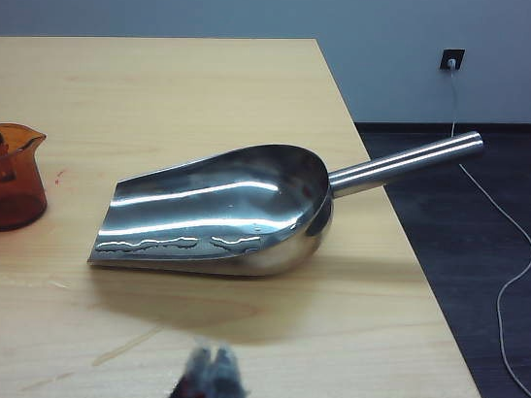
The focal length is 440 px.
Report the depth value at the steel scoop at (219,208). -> 32.6 cm.
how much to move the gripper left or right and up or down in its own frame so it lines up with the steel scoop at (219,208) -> Left by 2.1 cm and down by 10.3 cm.
